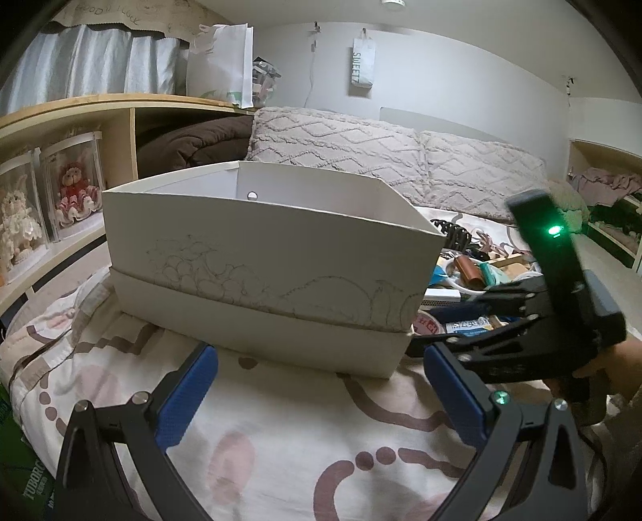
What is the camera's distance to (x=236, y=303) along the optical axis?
0.159 m

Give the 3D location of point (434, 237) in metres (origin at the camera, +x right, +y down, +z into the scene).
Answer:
(0.064, -0.021, 0.125)

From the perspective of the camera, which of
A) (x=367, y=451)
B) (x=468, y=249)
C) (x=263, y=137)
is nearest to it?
(x=367, y=451)

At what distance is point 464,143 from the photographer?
775 mm

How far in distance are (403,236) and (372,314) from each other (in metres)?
0.053

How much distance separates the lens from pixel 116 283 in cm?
17.0

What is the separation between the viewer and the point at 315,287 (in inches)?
5.76

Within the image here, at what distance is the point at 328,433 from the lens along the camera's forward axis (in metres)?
0.129

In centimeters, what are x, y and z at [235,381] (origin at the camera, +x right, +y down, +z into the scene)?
(-5.8, 7.4, 15.4)

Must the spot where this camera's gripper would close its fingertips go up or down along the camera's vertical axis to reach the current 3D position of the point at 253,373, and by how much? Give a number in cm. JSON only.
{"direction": "down", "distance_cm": 3.6}

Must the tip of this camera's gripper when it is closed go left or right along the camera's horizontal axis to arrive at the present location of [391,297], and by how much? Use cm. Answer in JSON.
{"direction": "right", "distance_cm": 4.4}

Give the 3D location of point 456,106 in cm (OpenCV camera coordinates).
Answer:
(76.2, -93.8, 97.2)

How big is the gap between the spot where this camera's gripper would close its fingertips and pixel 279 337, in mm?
44

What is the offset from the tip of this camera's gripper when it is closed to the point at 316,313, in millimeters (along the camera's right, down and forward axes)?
(-1, -10, 25)

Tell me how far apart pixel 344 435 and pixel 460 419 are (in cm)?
8.4

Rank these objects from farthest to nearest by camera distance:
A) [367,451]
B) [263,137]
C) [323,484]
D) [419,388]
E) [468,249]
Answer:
[263,137]
[468,249]
[419,388]
[367,451]
[323,484]

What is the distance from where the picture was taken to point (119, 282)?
168 millimetres

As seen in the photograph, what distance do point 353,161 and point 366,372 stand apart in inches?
29.09

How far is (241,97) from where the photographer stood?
71.8cm

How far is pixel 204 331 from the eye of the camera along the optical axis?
174 mm

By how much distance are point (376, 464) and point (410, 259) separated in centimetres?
12.3

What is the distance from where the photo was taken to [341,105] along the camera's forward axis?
1.109m

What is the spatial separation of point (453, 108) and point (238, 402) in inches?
60.48

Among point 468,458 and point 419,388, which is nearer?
point 468,458

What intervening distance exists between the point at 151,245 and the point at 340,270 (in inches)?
5.29

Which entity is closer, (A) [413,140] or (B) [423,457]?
(B) [423,457]
